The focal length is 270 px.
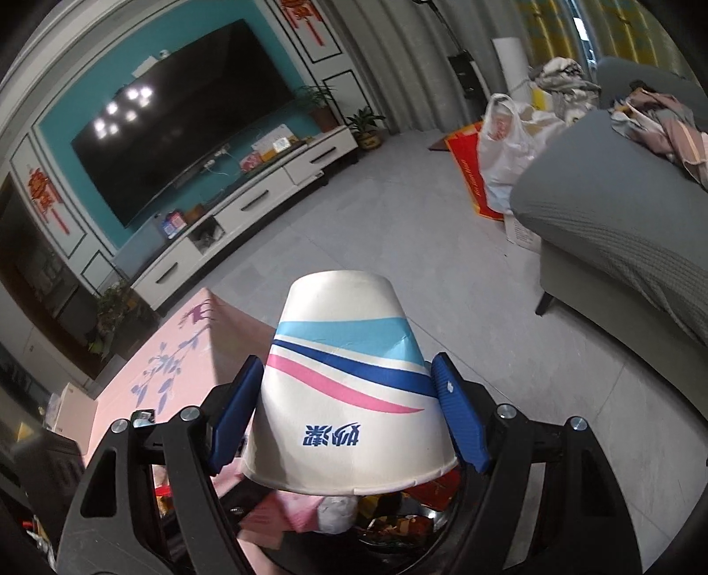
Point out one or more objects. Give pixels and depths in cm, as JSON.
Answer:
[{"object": "upside-down paper cup", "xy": [349, 389], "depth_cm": 9.6}]

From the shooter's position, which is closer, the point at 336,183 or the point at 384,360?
the point at 384,360

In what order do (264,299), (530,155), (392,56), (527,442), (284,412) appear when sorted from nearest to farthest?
(527,442) < (284,412) < (530,155) < (264,299) < (392,56)

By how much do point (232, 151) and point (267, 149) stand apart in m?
0.28

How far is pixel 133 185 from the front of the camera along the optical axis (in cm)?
147.1

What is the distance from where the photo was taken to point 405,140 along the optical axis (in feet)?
6.63

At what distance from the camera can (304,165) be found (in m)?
1.84

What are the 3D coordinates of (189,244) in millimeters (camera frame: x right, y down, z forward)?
(-1142, -303, 1665)

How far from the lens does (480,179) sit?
844mm

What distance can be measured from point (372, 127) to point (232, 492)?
2594mm

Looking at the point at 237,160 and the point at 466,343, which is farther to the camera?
the point at 237,160

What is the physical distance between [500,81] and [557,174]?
135.1 centimetres

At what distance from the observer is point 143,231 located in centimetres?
151.5

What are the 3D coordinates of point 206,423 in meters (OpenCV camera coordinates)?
(-0.046, 0.043, 0.070)

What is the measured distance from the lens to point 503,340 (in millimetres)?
615

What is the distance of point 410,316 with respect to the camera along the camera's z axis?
2.676 feet

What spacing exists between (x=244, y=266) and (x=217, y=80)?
1.50m

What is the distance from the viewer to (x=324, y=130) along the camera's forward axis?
197.3 centimetres
